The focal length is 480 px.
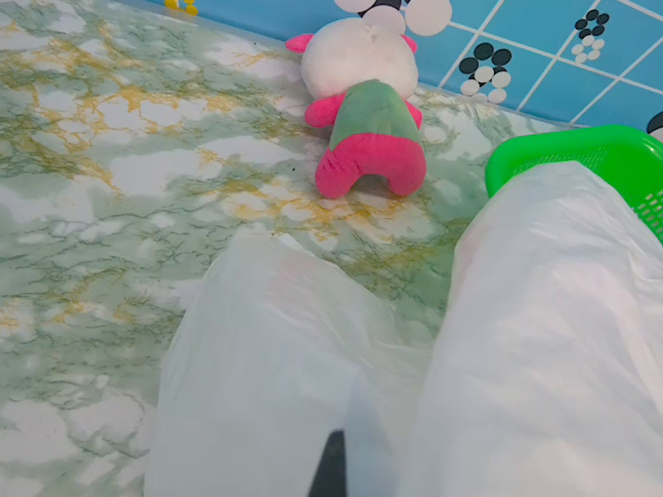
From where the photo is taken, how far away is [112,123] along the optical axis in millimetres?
436

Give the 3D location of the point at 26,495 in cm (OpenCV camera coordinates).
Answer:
(-17.7, 13.1, 31.1)

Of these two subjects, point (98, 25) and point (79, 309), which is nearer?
point (79, 309)

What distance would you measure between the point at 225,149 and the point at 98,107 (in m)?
0.120

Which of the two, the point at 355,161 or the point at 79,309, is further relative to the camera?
the point at 355,161

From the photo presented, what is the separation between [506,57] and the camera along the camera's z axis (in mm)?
576

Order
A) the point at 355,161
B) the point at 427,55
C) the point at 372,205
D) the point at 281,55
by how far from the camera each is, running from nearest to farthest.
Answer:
the point at 355,161
the point at 372,205
the point at 281,55
the point at 427,55

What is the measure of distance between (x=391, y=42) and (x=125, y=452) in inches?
15.46

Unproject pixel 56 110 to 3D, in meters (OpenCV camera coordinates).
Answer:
(-0.242, -0.116, 0.426)

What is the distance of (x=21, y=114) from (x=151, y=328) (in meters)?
0.217

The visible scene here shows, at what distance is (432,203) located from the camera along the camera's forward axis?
0.498 meters

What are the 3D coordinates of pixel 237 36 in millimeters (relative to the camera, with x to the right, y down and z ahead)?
(-106, -229, 531)

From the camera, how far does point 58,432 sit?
328mm

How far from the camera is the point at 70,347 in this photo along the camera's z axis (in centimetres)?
34.9

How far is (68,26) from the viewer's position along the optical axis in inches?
18.57

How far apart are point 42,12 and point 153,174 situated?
214mm

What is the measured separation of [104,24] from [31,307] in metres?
0.287

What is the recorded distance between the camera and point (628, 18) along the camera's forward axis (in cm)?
52.2

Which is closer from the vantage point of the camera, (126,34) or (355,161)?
(355,161)

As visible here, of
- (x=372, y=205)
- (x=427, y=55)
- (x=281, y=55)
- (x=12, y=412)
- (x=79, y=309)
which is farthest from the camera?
(x=427, y=55)

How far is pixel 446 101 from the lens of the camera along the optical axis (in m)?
0.584

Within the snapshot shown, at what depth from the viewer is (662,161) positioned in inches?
18.67

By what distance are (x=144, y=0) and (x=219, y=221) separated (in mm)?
300
